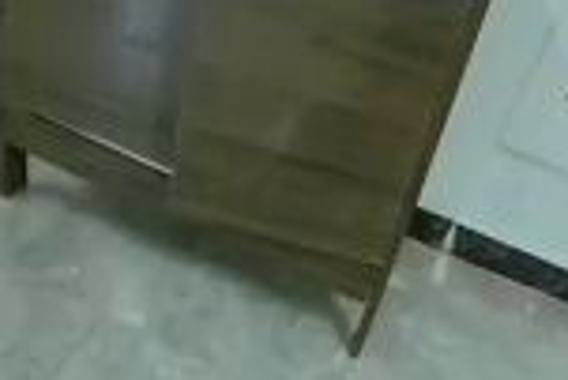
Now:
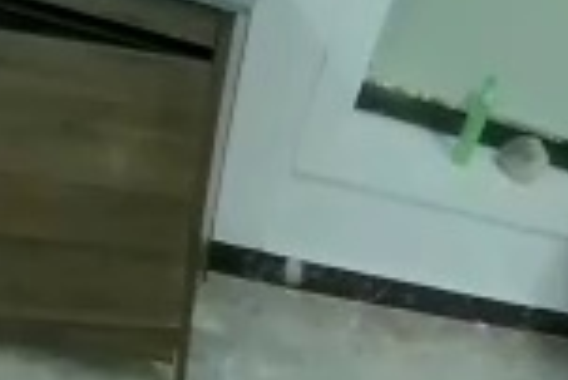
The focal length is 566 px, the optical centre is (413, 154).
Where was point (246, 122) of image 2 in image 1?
[463, 87]
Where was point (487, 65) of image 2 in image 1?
out of view
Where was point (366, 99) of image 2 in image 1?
out of view
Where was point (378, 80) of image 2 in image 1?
out of view
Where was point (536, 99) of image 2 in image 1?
out of view
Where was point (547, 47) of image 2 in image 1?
out of view
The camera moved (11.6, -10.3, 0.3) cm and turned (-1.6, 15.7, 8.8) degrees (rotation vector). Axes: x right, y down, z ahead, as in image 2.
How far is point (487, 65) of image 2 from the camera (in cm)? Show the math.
In image 1: out of view, so can't triangulate
Depth by eye: about 145.7 cm
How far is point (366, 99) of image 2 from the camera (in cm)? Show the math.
In image 1: out of view, so can't triangulate
Depth by eye: about 143.5 cm
